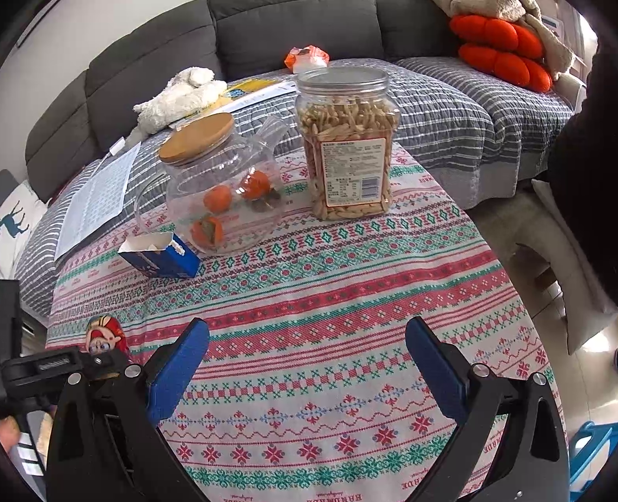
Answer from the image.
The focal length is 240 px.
[request] Pixel (380, 84) is how far from the blue carton at (161, 258) (metres)? Round it. Just the number.
[reply] 0.26
[request] Depth to pixel (380, 84), please. (Unit: metres) Round it. Just the number.
[reply] 0.16
[request] i need the depth for pixel (362, 395)
(Unit: metres) Round it. Just the number.
[reply] 0.15
[request] Tell me whether pixel (355, 123) is closer to the camera than the blue carton at (161, 258).
[reply] Yes
[request] Q: distance between pixel (398, 140) and pixel (347, 313) (metres)? Round it. Just the number.
[reply] 0.32
[request] For this image, determine the depth of pixel (398, 140). (Unit: metres) Round it. Just the number.
[reply] 0.37
[request] So how far away from us is pixel (347, 313) in this picture (metres)? Round it. Just the number.
[reply] 0.20
[request] Distance from pixel (362, 395) to pixel (496, 164) (metres)? Round it. Just the number.
[reply] 0.58
